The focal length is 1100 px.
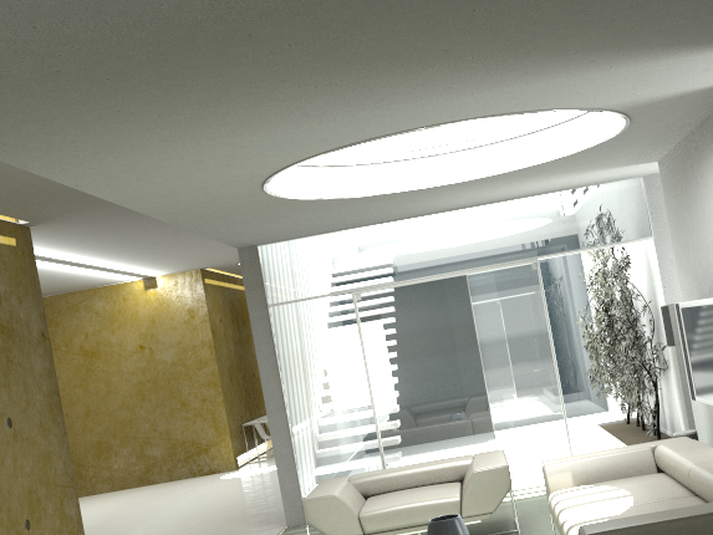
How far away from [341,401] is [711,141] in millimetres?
4468

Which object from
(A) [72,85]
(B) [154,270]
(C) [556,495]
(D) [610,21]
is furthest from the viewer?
(B) [154,270]

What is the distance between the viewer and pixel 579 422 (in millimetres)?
15371

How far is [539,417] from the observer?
1024 cm

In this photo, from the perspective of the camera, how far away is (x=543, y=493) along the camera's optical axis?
9.63 metres

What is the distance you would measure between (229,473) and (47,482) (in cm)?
731

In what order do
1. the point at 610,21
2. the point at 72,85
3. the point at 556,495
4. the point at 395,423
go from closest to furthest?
1. the point at 72,85
2. the point at 610,21
3. the point at 556,495
4. the point at 395,423

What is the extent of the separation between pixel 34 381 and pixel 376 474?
3775 millimetres

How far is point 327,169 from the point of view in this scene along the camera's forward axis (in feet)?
27.4

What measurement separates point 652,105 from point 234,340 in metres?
13.6

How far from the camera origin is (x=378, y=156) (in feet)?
27.9

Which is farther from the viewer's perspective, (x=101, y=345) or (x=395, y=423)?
(x=101, y=345)

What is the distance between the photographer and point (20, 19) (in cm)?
350

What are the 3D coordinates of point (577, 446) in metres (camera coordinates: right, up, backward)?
(2.58, -2.08, -12.63)

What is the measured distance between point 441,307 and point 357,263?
0.90m

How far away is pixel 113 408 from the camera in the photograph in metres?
18.0

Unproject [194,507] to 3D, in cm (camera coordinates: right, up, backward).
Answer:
(-199, -296, -1361)

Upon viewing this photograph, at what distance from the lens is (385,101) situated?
543 centimetres

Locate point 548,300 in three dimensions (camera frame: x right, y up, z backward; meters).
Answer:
(2.87, -0.49, -16.38)

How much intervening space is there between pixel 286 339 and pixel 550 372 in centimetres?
252

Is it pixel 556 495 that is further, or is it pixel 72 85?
pixel 556 495

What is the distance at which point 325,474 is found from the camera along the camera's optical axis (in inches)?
411
